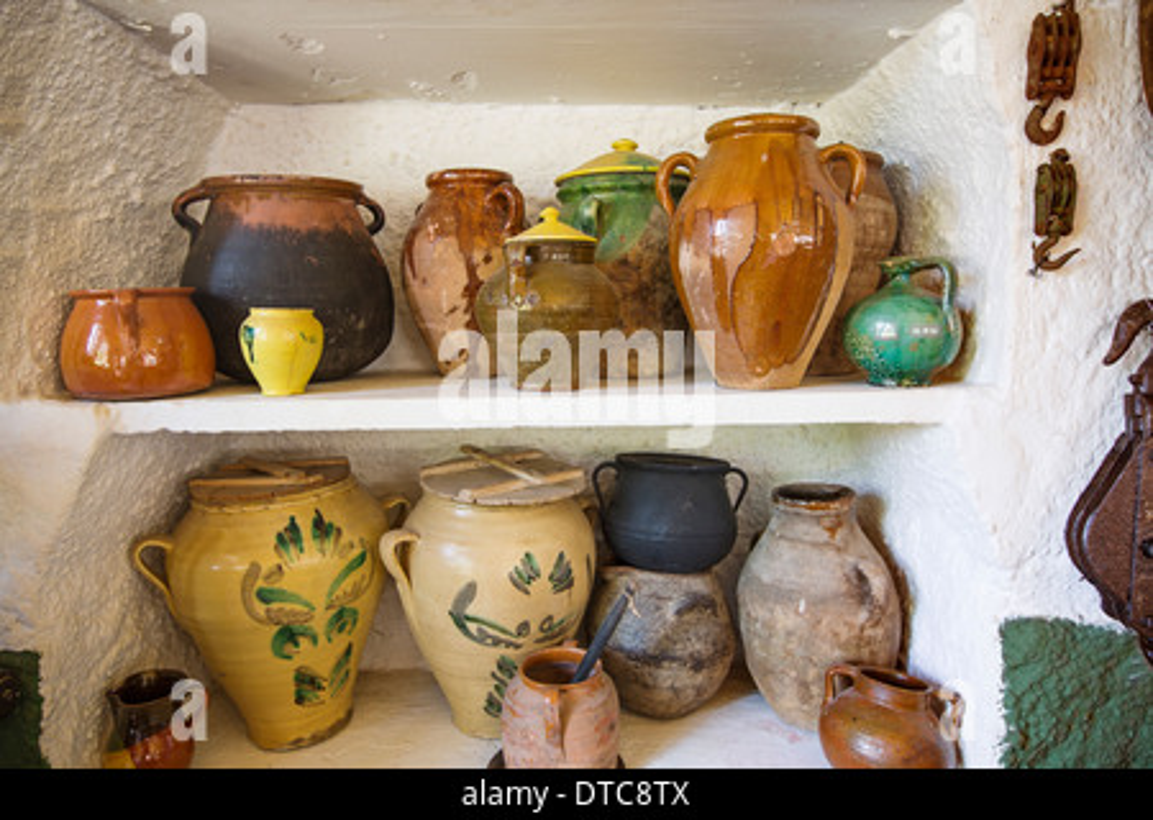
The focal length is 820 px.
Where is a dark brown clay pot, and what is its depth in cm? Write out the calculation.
Location: (288, 265)
Opposite edges: (175, 201), (390, 324)
Size in the image = √((390 − 175)² + (324 − 201)²) = 248 px
Physical size ≈ 34.0 cm
Depth = focal length × physical size ÷ size in the image = 820 × 34.0 ÷ 248 = 112.4 cm
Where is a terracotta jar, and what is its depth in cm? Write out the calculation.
Location: (490, 572)
Opposite edges: (459, 729), (516, 454)
Size in the image = √((516 − 459)² + (729 − 454)²) = 281 px
Physical size ≈ 39.1 cm
Depth = focal length × physical size ÷ size in the image = 820 × 39.1 ÷ 281 = 114.1 cm
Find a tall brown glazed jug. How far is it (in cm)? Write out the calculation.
Location: (762, 244)
Opposite edges: (754, 388), (767, 114)
Size in the image = √((767 − 754)² + (388 − 114)²) = 274 px
Physical size ≈ 34.5 cm
Depth = focal length × physical size ÷ size in the image = 820 × 34.5 ÷ 274 = 103.2 cm
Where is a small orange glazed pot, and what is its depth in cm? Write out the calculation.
Location: (134, 344)
Opposite edges: (60, 344), (211, 344)
Size in the image = 211 − 60 = 151 px
Physical size ≈ 18.5 cm
Depth = focal length × physical size ÷ size in the image = 820 × 18.5 ÷ 151 = 100.5 cm
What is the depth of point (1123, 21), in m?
0.969
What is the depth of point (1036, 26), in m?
0.952
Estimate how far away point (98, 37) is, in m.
1.029
